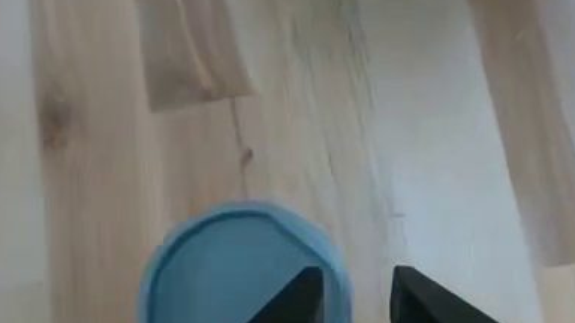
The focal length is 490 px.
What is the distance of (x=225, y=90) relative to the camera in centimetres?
19.8

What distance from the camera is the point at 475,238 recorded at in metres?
0.177

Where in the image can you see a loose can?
(235, 290)

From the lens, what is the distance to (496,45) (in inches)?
7.72

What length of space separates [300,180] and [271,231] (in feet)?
0.152

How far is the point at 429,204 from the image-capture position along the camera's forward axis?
181 mm

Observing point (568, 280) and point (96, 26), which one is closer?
point (568, 280)

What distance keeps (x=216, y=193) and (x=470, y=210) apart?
0.096 metres

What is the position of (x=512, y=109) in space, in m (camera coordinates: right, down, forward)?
(0.088, -0.020, 0.189)

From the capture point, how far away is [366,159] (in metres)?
0.187

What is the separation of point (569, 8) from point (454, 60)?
0.175 ft

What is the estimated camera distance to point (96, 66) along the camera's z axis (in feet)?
0.669

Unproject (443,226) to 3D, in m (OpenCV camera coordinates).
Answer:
(0.058, 0.024, 0.179)

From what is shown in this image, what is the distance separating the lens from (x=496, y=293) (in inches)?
6.74

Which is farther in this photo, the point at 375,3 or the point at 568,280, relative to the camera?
the point at 375,3

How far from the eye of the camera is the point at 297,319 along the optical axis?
76 millimetres

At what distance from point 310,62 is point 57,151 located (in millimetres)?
105
